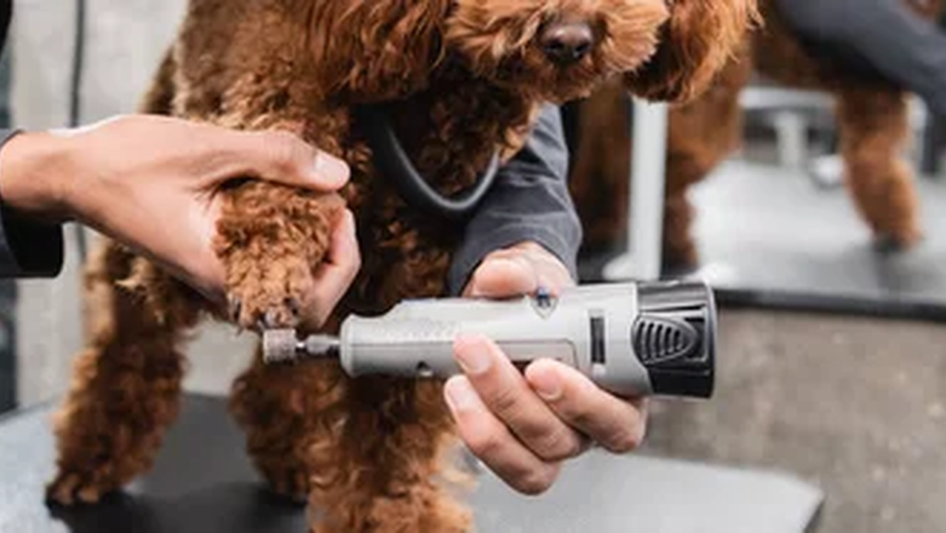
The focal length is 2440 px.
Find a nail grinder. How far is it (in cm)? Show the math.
Pixel: (537, 328)
Opposite edges: (262, 339), (715, 333)
Size in the image = √((715 − 262)² + (339 − 333)²) = 453 px
Physical size ≈ 20.5 cm
Distance from the camera = focal length × physical size / size in the image = 2440 × 20.5 / 453 = 110.4 cm
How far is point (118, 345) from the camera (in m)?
1.56
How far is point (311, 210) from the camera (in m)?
1.13
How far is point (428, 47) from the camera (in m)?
1.11
